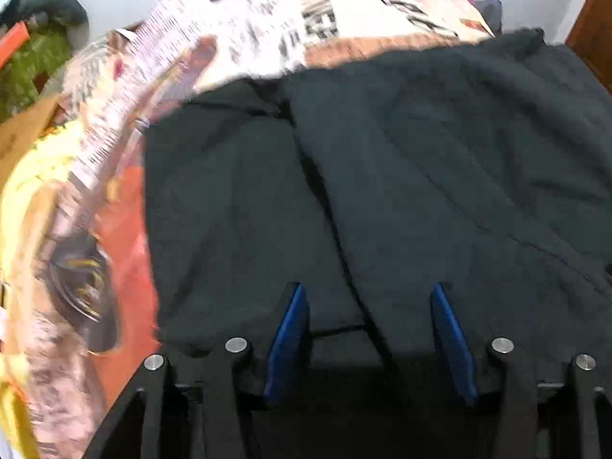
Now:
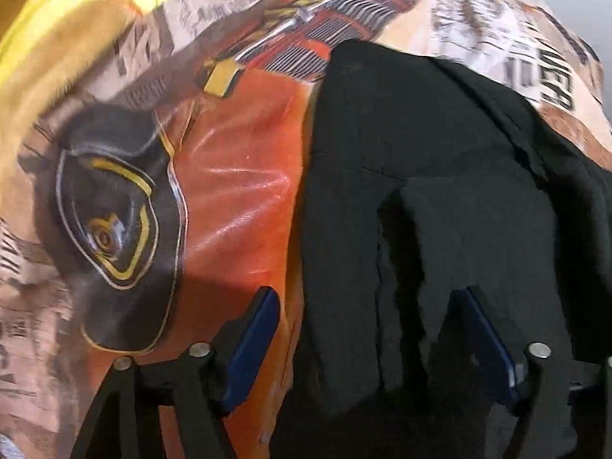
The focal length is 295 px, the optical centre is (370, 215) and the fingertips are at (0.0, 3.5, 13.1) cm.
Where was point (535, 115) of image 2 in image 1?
[251, 81]
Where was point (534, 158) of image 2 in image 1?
[267, 104]
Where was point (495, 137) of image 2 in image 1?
[224, 117]
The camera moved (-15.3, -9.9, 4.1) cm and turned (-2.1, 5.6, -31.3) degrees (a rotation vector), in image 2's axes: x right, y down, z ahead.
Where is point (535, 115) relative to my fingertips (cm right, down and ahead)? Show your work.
Same point in image 1: (251, 81)
Lens distortion: too large to triangulate
Depth by eye ≈ 16.5 cm
Right of the camera ≈ 11.0 cm
Down from the camera ≈ -6.6 cm
Offset = (right, down, depth) - fingertips = (11.0, -6.6, 16.5) - (0.0, 3.5, 13.1) = (11.0, -10.1, 3.4) cm
Between the fingers? no
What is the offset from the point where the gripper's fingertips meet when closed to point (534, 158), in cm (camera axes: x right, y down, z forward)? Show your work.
Same point in image 1: (267, 104)
Lens distortion: too large to triangulate
Depth by eye ≈ 16.2 cm
Right of the camera ≈ 10.4 cm
Down from the camera ≈ -3.6 cm
Offset = (right, down, depth) - fingertips = (10.4, -3.6, 16.2) - (0.0, 3.5, 13.1) = (10.4, -7.1, 3.1) cm
Between the fingers? no
